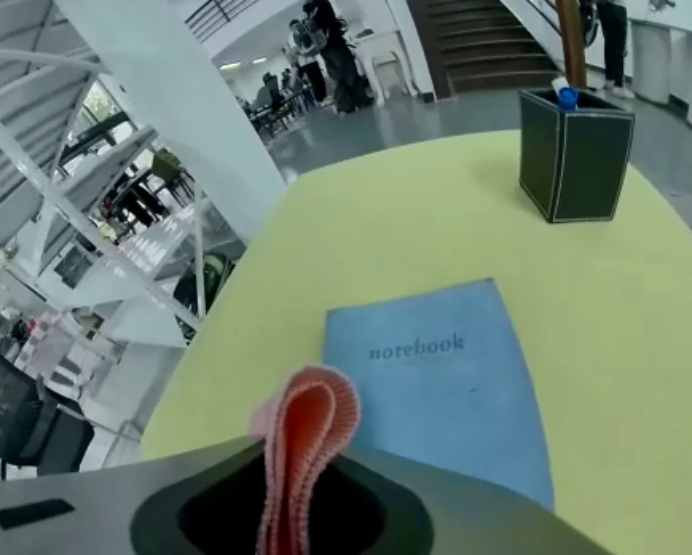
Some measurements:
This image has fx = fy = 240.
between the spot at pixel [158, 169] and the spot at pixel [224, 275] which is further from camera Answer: The spot at pixel [158, 169]
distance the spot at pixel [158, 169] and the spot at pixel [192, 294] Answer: 2594 mm
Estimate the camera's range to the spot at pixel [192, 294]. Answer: 926 mm
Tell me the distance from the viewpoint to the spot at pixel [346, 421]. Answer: 81 mm
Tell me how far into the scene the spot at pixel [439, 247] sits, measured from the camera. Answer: 259 mm
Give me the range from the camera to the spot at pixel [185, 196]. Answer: 3190 mm
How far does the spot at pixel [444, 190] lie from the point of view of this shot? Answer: 326 mm
